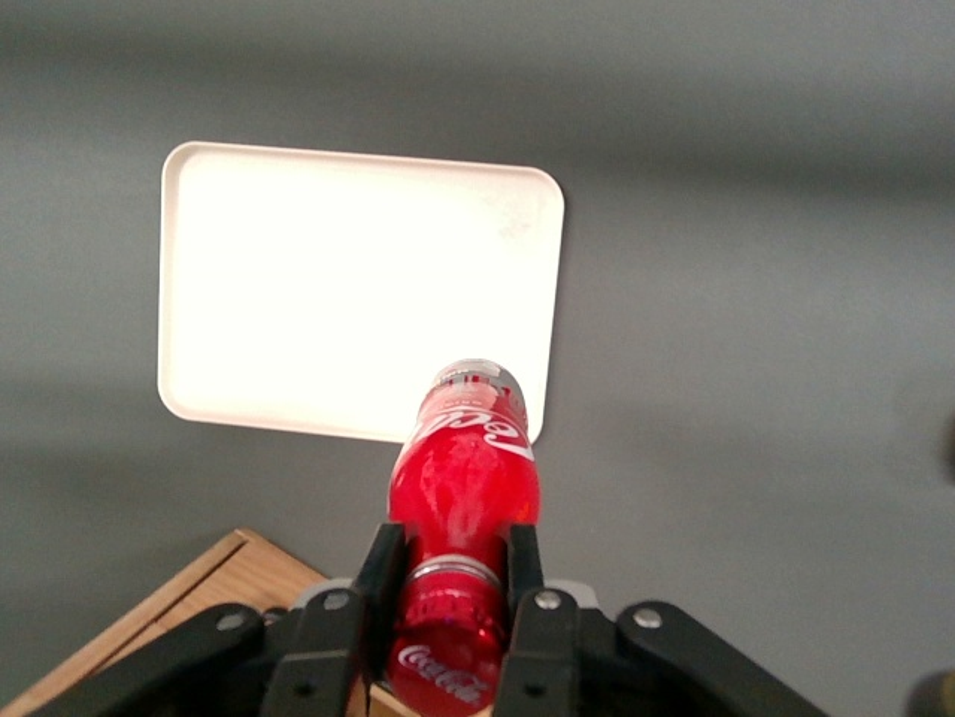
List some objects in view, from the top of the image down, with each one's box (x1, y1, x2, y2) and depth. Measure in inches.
1. white rectangular tray: [158, 142, 564, 442]; 21.8 in
2. wooden box: [0, 529, 418, 717]; 20.9 in

